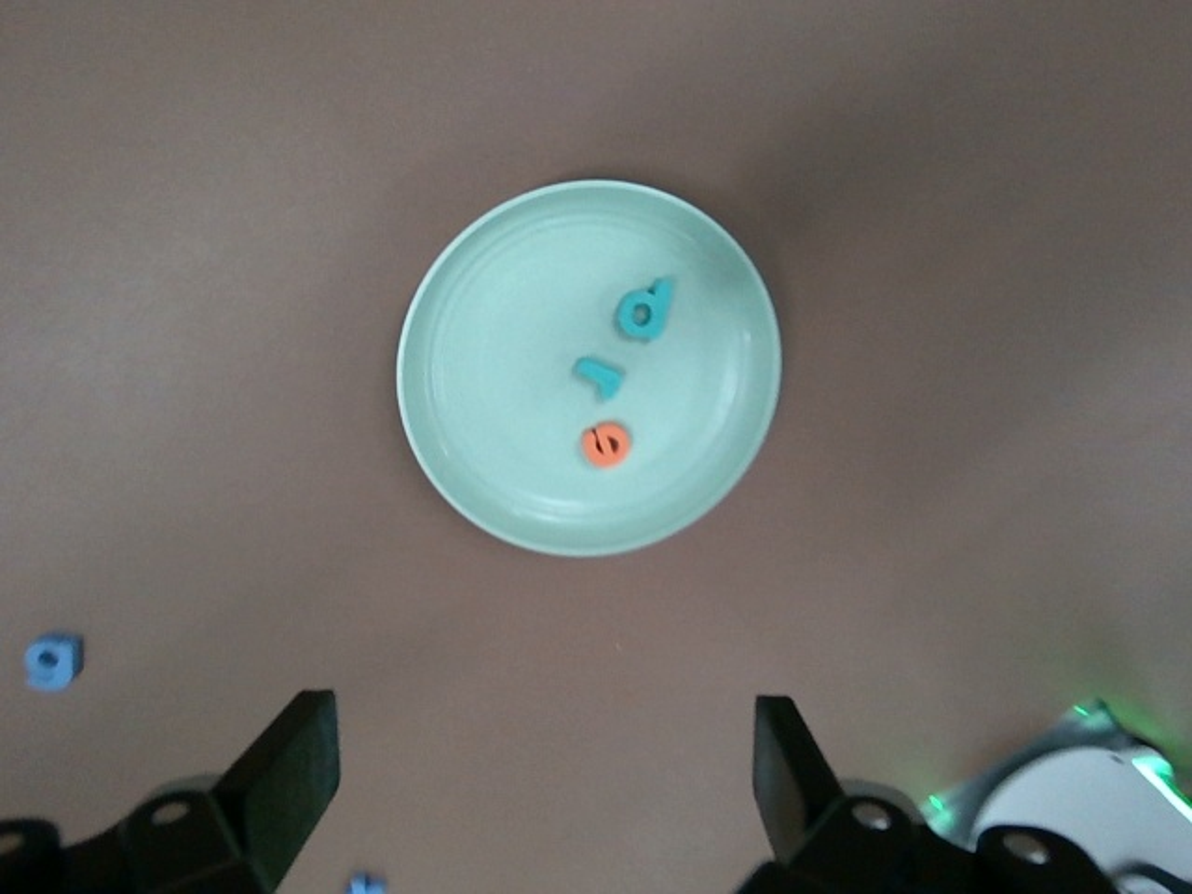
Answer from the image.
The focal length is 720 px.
Q1. Measure the width of the green plate at <518, 298> from the image.
A1. Roughly 197 millimeters

Q2. What distance separates the green plate at <518, 298> from the camera?
A2. Roughly 368 millimeters

